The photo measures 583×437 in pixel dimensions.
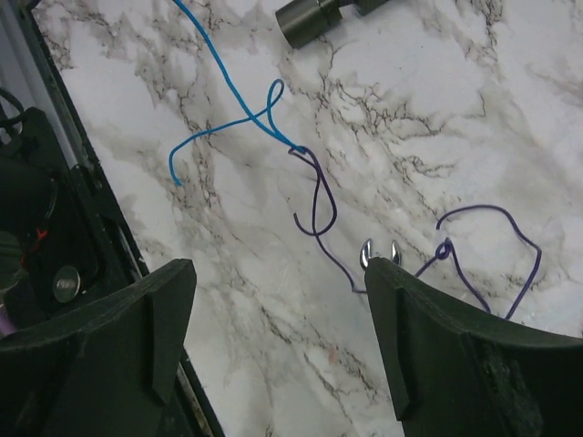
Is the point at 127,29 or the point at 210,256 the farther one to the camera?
the point at 127,29

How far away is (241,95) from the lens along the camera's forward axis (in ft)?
0.904

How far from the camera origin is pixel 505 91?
21.1cm

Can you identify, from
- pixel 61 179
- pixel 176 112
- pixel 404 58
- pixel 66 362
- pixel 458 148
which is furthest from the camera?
pixel 61 179

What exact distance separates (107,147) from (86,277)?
114 mm

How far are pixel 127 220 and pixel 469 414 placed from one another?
0.285 m

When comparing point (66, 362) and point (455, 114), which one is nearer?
point (66, 362)

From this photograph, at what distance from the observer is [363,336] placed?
21.4 centimetres

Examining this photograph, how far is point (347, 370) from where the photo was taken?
0.213m

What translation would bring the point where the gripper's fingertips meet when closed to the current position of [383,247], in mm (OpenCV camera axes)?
(61, -3, 70)

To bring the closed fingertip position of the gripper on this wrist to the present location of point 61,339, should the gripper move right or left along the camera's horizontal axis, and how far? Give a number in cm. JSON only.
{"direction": "left", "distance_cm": 3.9}

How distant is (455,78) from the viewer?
8.77 inches

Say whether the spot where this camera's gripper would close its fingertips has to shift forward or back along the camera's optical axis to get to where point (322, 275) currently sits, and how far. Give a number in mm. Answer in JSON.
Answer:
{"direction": "forward", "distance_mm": 80}

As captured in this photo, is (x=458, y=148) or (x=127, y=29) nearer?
(x=458, y=148)

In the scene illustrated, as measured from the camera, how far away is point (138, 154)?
0.987 feet

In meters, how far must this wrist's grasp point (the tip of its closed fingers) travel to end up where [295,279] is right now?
0.088

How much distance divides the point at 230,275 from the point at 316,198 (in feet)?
0.263

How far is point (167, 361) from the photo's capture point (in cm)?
11.6

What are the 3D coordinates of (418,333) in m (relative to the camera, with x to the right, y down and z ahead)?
(0.032, 0.029, 0.091)

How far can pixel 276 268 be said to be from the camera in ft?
0.789

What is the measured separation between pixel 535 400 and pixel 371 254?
0.169m

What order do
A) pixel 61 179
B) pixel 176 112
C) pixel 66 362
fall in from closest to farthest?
pixel 66 362, pixel 176 112, pixel 61 179

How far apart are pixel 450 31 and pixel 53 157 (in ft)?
1.139

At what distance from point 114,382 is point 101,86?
32.8 centimetres

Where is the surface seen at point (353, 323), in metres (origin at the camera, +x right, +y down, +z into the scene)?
(0.036, 0.063, 0.217)

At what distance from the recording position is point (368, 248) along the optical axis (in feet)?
0.724

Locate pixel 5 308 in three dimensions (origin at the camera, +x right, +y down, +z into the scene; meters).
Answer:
(-0.261, 0.079, 0.319)
